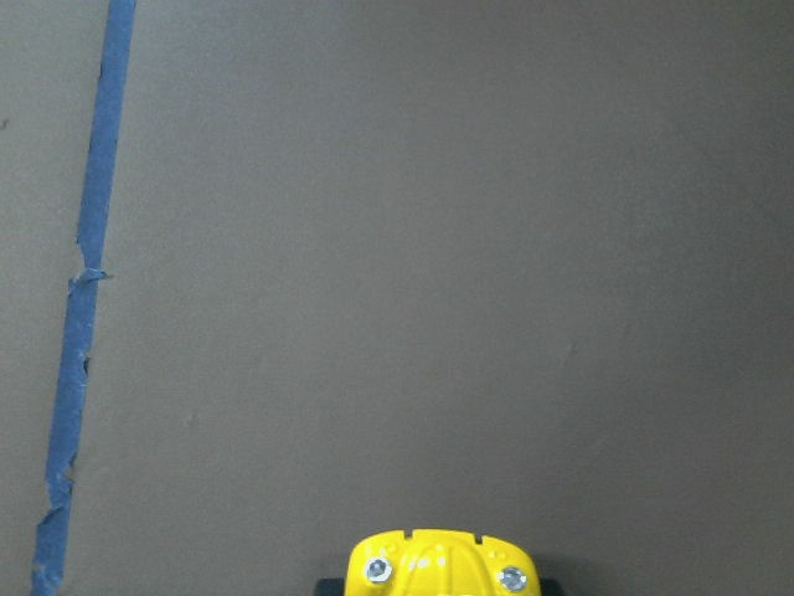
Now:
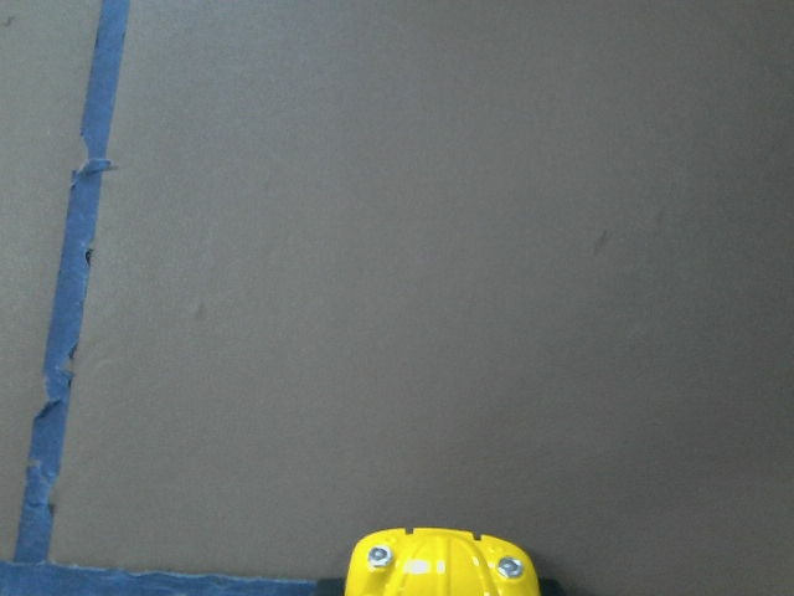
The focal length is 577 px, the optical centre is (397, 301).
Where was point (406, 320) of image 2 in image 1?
[389, 429]
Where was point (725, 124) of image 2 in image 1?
[694, 233]
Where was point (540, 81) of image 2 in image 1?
[517, 190]
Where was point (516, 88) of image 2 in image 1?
[495, 197]
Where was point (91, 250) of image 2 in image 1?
[88, 358]
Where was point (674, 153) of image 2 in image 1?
[645, 262]
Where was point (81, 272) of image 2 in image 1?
[79, 381]
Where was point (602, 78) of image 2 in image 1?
[577, 187]
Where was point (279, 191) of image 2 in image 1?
[268, 300]
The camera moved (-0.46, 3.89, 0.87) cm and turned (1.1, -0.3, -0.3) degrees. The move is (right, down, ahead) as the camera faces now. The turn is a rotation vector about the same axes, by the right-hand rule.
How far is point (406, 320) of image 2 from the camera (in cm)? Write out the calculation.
In image 1: (389, 429)
Lens distortion: small
Without the rotation = (389, 429) rotated by (-1.1, 0.3, 0.3) degrees = (391, 441)
Disparity in y = 441 - 320 = 121 px
Pixels from centre = 441 - 301 = 140 px
Depth = (focal length * move down - pixels from centre * move ahead) / disparity = (577 * 3.89 - 140 * 0.87) / 121 = (2244.53 - 121.8) / 121 = 2122.73 / 121 = 17.5 cm
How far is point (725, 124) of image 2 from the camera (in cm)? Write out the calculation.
In image 1: (694, 233)
Lens distortion: small
Without the rotation = (694, 233) rotated by (-1.1, 0.3, 0.3) degrees = (698, 246)
Disparity in y = 246 - 124 = 122 px
Pixels from centre = 246 - 301 = -55 px
Depth = (focal length * move down - pixels from centre * move ahead) / disparity = (577 * 3.89 - (-55) * 0.87) / 122 = (2244.53 - (-47.85)) / 122 = 2292.38 / 122 = 18.8 cm
